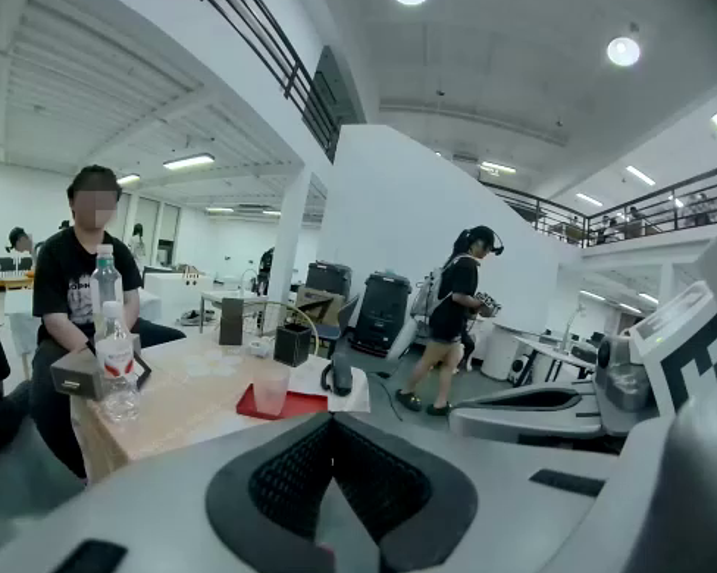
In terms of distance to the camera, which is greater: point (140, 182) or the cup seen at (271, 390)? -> point (140, 182)
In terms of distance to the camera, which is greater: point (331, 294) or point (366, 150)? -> point (366, 150)
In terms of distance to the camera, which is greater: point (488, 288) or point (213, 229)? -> point (213, 229)
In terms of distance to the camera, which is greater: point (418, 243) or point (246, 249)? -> point (246, 249)
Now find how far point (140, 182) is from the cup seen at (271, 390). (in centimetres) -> ~588 centimeters
